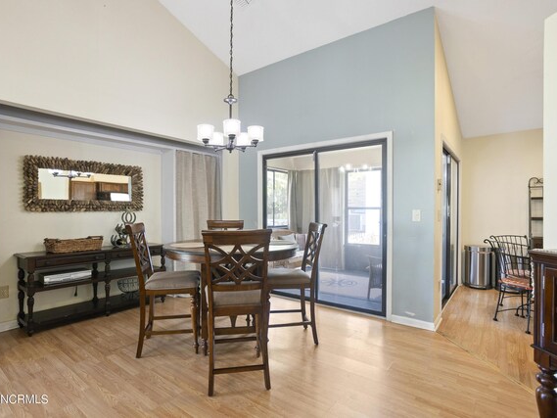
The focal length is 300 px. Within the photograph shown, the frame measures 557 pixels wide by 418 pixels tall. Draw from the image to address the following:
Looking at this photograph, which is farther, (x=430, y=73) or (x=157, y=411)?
(x=430, y=73)

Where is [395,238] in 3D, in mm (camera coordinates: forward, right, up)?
(3342, 1302, -326)

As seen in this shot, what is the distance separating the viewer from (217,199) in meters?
4.86

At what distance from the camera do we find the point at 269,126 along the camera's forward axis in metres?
4.45

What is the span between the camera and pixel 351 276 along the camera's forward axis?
3.86m

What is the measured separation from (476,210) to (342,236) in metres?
2.79

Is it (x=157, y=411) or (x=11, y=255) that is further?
(x=11, y=255)

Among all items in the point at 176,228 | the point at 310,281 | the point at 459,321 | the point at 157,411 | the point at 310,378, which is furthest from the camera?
the point at 176,228

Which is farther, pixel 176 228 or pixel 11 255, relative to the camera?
pixel 176 228

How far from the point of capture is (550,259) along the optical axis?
4.31 ft

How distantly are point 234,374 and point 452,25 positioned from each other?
4.03 m

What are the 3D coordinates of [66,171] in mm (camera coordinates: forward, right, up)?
(3500, -2503, 438)

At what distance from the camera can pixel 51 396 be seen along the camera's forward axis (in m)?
1.97

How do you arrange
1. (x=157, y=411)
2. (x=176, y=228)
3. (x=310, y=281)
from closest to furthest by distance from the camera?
(x=157, y=411) < (x=310, y=281) < (x=176, y=228)

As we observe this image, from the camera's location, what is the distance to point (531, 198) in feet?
15.0

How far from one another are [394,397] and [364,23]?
3.68m

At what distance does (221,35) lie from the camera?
164 inches

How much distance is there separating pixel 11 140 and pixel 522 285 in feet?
18.5

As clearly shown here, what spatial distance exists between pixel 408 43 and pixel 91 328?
4514 mm

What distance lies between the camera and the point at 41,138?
334 cm

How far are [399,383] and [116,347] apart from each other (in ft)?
7.89

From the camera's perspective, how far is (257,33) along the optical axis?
13.0ft

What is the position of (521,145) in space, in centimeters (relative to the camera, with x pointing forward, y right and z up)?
(475, 381, 100)
